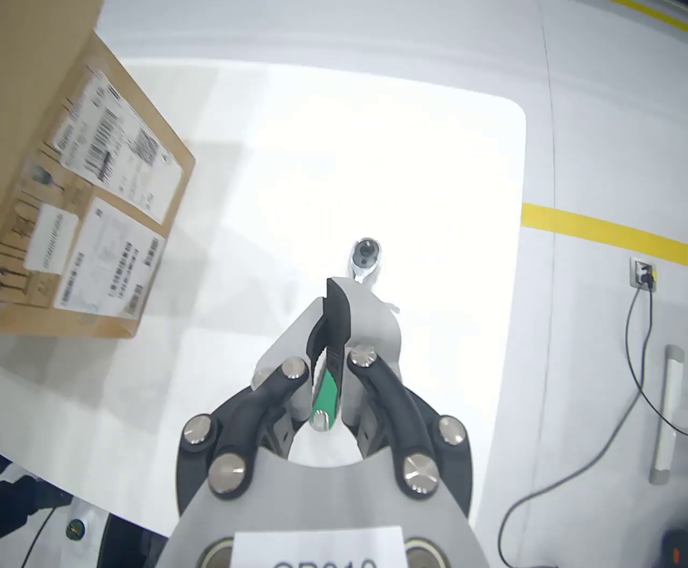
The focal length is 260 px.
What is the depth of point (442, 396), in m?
0.262
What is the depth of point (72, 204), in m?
0.188
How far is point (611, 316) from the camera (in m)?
0.812
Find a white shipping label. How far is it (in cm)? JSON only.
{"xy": [104, 141], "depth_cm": 19.8}
